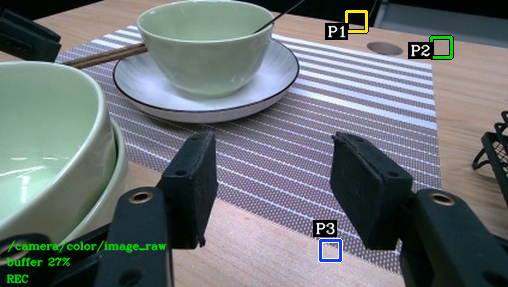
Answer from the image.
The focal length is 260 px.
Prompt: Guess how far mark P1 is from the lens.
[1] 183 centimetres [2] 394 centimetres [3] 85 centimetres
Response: 1

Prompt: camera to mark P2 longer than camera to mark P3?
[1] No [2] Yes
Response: 2

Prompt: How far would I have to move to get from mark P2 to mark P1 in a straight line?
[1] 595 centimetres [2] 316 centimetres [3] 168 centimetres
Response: 3

